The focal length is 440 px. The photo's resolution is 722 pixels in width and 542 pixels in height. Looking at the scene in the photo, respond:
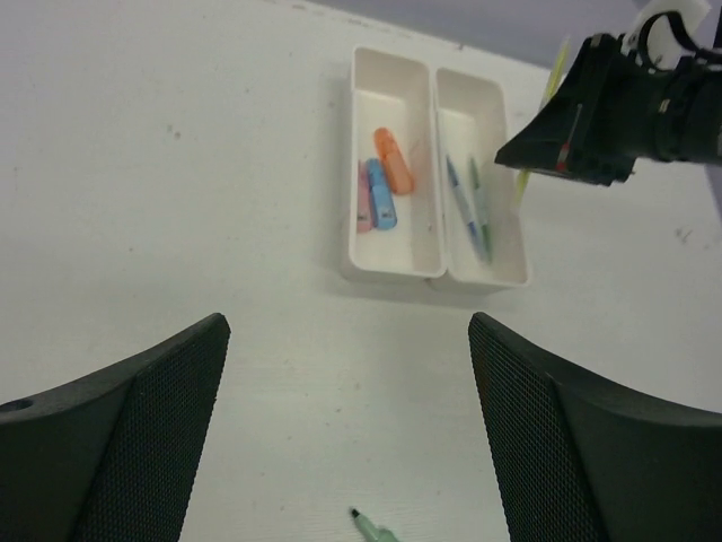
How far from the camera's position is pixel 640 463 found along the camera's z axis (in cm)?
6.4

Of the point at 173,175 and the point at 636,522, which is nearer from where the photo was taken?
the point at 636,522

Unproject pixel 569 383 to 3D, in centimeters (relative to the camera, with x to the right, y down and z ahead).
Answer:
(4.0, 2.2, 8.7)

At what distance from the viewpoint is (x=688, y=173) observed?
0.70 metres

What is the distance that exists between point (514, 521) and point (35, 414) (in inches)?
4.07

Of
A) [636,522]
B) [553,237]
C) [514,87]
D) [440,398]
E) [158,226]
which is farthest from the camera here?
[514,87]

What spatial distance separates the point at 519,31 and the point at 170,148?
1.736 ft

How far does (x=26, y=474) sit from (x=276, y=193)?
414 millimetres

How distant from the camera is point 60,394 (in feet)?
0.28

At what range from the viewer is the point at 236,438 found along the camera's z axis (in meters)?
0.37

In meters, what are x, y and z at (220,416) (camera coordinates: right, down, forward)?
(-0.127, 0.122, 0.376)

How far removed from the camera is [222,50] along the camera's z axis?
19.73 inches

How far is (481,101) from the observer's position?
0.56 metres

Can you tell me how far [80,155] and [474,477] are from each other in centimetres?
48.8

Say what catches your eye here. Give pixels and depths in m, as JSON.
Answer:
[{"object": "white tray", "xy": [389, 274], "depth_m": 0.418}]

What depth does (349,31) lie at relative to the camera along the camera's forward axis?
57.3cm

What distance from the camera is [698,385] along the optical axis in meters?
0.56

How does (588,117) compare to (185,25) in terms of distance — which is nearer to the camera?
(588,117)
